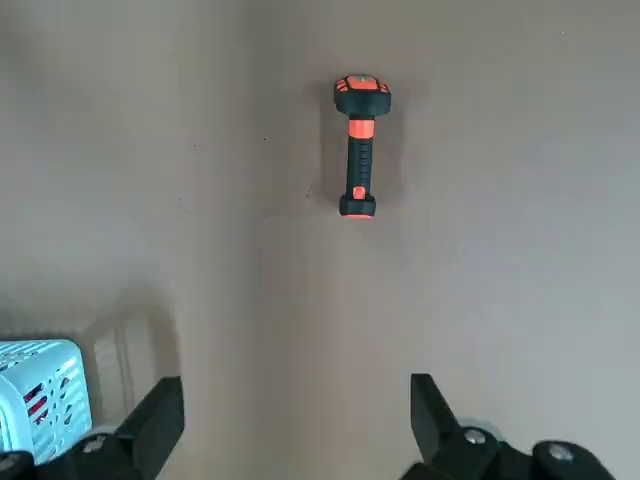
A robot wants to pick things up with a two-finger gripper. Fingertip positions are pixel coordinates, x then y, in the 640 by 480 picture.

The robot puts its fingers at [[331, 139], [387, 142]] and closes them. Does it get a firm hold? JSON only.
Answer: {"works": true}

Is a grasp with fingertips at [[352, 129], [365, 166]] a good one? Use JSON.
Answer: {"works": false, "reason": "too_narrow"}

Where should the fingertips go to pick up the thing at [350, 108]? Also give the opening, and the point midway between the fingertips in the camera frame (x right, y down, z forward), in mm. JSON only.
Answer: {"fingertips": [[339, 147], [378, 148]], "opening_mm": 51, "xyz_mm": [50, -124, 511]}

